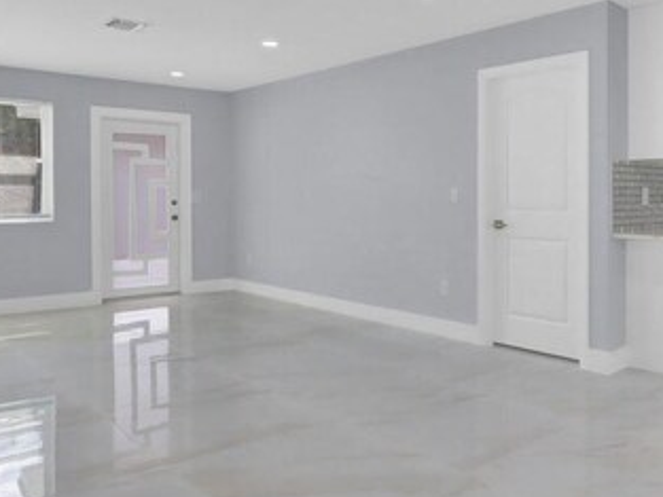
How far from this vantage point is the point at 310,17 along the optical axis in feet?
15.9

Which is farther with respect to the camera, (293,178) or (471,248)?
(293,178)

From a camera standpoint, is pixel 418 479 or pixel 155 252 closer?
pixel 418 479

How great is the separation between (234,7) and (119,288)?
4324mm

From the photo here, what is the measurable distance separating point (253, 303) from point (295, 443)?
4.26 meters

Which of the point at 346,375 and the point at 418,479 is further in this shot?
the point at 346,375

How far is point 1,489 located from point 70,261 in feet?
15.9

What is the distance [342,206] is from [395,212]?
0.83 m

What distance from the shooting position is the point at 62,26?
5334 millimetres

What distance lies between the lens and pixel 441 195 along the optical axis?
5545 millimetres

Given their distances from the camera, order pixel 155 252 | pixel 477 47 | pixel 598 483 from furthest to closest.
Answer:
pixel 155 252, pixel 477 47, pixel 598 483

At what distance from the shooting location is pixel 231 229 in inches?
340

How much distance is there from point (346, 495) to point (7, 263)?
18.4ft

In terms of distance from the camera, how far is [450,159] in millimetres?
5424

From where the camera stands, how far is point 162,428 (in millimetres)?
3647

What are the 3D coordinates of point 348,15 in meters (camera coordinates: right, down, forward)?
(0.13, -1.69, 4.75)

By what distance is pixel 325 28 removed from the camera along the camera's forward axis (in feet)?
16.9

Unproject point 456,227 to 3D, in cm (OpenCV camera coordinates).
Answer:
(103, -18, 541)

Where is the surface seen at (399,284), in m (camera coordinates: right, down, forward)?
(0.63, 0.31, 6.04)

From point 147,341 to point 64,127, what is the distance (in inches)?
117

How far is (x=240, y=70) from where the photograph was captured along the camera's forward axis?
7029 millimetres

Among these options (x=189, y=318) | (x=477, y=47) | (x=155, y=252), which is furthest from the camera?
(x=155, y=252)

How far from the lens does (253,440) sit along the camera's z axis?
3421mm
